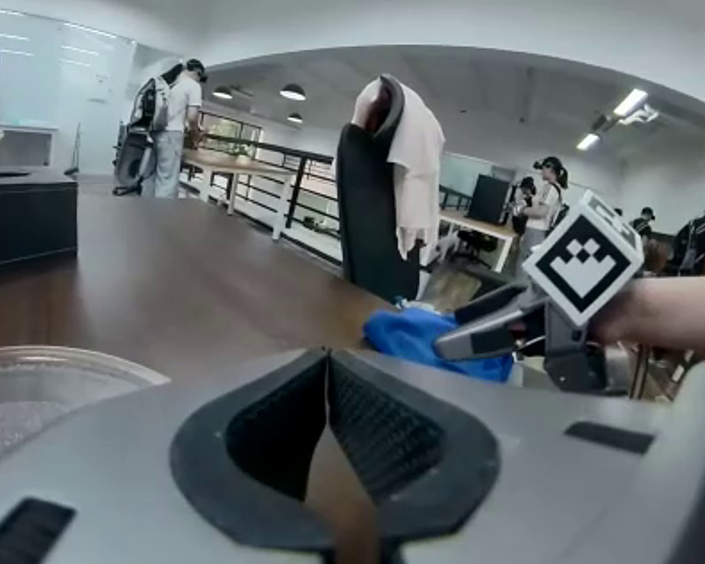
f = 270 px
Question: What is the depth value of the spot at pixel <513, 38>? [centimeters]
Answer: 141.0 centimeters

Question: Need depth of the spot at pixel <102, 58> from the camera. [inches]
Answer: 86.1 inches

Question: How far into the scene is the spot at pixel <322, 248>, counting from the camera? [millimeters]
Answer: 2981 millimeters

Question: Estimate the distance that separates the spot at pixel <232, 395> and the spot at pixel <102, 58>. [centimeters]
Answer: 551.2 centimeters

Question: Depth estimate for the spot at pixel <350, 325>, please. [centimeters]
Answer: 32.7 centimeters

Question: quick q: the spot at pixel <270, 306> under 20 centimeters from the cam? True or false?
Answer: false

